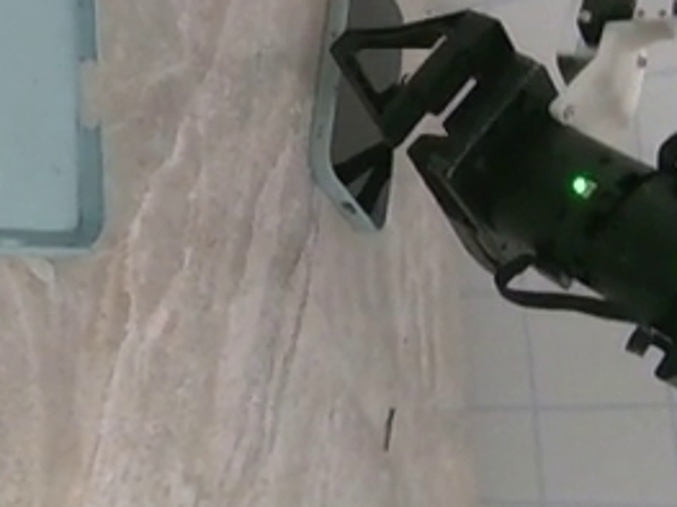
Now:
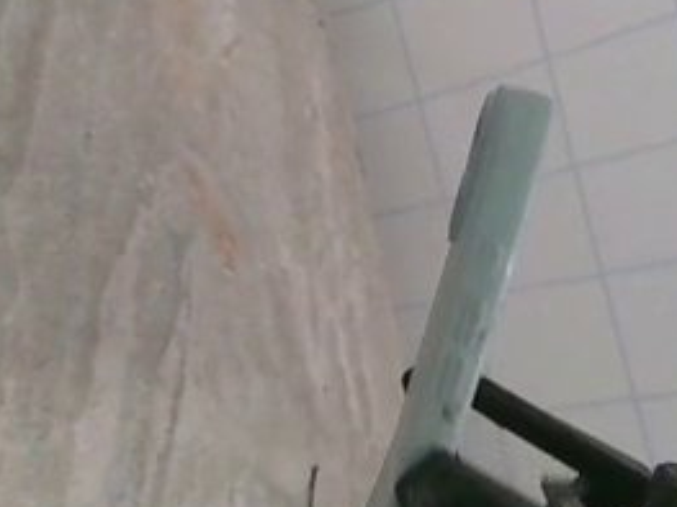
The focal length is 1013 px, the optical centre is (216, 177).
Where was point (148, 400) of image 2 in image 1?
[281, 303]
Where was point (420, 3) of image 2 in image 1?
[515, 13]
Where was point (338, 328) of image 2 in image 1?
[419, 290]
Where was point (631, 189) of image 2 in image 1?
out of view
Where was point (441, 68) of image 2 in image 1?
hidden
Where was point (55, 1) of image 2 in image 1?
out of view
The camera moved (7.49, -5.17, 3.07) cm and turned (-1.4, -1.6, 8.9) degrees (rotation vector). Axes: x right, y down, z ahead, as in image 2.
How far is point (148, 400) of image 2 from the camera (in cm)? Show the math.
In image 1: (281, 303)
Lens distortion: small
Corrected for the turn = (281, 303) rotated by (1.4, 1.6, -8.9) degrees = (326, 265)
Parallax in x = 326 - 148 = 178 px
Pixels from centre = 326 - 216 = 110 px
Depth = (focal length · move right - pixels from centre · move ahead) / parallax = (1013 · 7.49 - 110 · 3.07) / 178 = (7587.37 - 337.7) / 178 = 7249.67 / 178 = 40.7 cm
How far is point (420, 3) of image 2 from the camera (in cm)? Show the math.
In image 1: (515, 13)
Lens distortion: small
Corrected for the turn = (515, 13) rotated by (1.4, 1.6, -8.9) degrees = (516, -61)
Parallax in x = 516 - 420 = 96 px
Pixels from centre = 516 - 216 = 300 px
Depth = (focal length · move right - pixels from centre · move ahead) / parallax = (1013 · 7.49 - 300 · 3.07) / 96 = (7587.37 - 921) / 96 = 6666.37 / 96 = 69.4 cm
